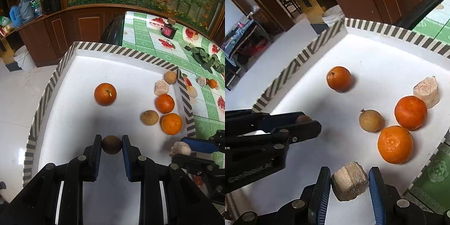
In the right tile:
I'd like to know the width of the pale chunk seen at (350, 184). 1.1 inches, roughly.
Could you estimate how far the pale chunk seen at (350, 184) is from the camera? Close to 4.2 inches.
